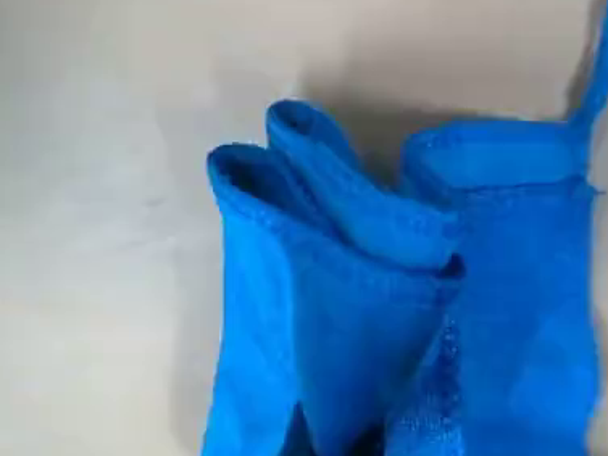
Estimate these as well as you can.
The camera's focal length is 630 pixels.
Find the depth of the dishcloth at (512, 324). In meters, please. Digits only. 0.176
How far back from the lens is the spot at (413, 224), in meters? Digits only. 0.125
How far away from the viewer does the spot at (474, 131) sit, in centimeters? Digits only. 15.5
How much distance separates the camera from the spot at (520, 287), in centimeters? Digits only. 17.2
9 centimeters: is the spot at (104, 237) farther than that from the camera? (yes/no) Yes.
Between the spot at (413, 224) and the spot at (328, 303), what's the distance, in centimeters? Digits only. 2.6
